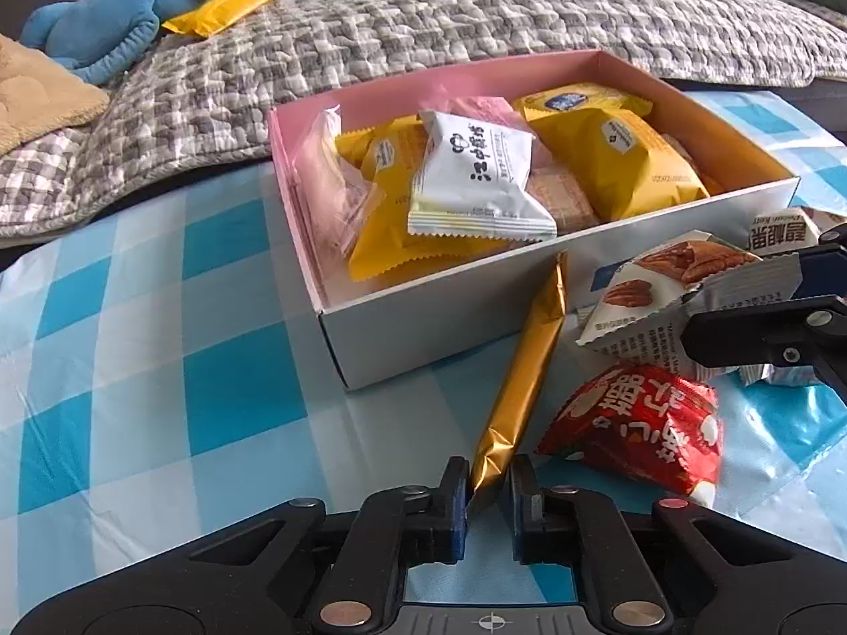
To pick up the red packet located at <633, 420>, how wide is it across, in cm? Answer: 3.8 centimeters.
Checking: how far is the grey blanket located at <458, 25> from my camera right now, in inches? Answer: 13.3 inches.
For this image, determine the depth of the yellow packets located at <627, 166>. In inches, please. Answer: 8.9 inches.
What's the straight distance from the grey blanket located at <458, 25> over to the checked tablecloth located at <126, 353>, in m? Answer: 0.331 meters.
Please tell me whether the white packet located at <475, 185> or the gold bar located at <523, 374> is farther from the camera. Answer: The white packet.
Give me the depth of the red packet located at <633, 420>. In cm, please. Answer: 15.1 centimeters.
